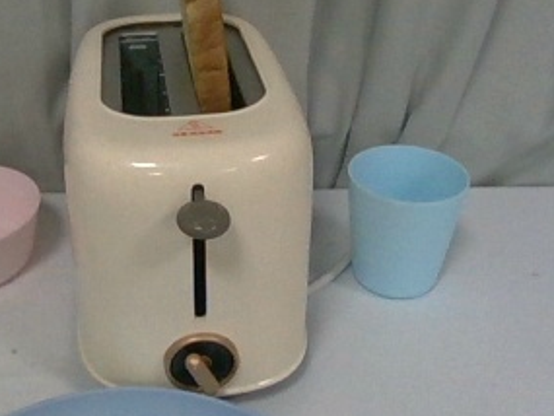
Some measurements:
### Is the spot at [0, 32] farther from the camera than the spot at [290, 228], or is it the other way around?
the spot at [0, 32]

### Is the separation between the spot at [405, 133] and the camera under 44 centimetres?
no

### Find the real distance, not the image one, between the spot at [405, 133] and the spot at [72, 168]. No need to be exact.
31 centimetres

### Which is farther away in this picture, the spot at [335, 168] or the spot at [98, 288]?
the spot at [335, 168]

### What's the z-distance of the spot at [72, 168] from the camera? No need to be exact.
37 centimetres

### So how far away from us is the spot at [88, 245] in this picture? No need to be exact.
38 centimetres

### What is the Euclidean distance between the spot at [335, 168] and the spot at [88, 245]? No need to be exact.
29 centimetres

